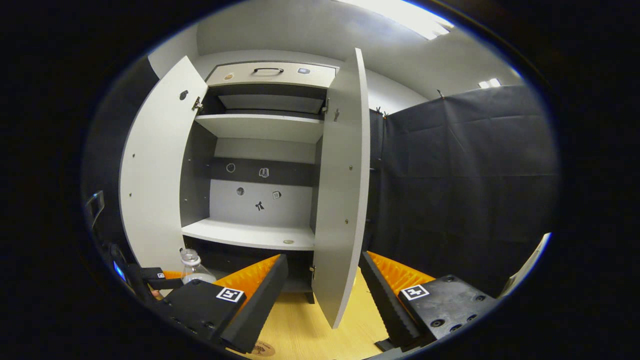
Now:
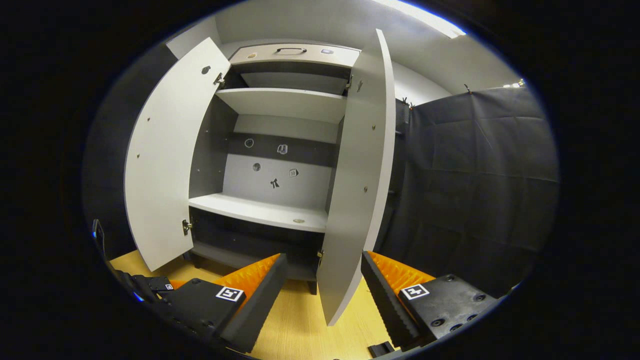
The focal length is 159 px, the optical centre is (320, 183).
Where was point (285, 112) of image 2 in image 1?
[264, 135]
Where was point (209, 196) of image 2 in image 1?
[199, 223]
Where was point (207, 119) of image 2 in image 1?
[189, 147]
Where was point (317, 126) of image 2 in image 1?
[295, 147]
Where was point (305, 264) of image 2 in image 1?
[300, 278]
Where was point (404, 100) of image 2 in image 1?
[377, 109]
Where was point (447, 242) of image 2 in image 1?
[430, 243]
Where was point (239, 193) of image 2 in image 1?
[226, 217]
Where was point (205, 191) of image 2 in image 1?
[194, 218]
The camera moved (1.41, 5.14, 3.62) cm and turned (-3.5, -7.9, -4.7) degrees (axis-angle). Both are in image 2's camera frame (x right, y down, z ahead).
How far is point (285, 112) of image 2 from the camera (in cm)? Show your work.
Same point in image 1: (264, 135)
Lens distortion: too large to triangulate
Estimated depth ≈ 59.1 cm
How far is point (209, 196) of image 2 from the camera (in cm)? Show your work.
Same point in image 1: (199, 223)
Lens distortion: too large to triangulate
Estimated depth ≈ 51.2 cm
